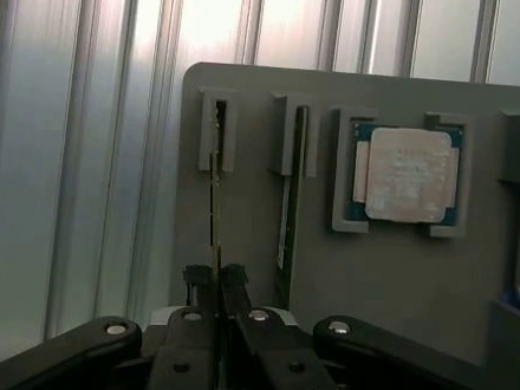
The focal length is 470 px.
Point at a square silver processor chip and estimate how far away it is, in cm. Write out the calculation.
Location: (405, 168)
Edges: (354, 171), (455, 179)
Apparent size = sqrt((455 - 354)^2 + (179 - 171)^2) = 101 px
Actual size ≈ 4.8 cm
Depth = focal length * actual size / apparent size = 470 * 4.8 / 101 = 22.3 cm
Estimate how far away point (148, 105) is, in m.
0.230
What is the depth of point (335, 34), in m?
0.234
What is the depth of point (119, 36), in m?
0.230
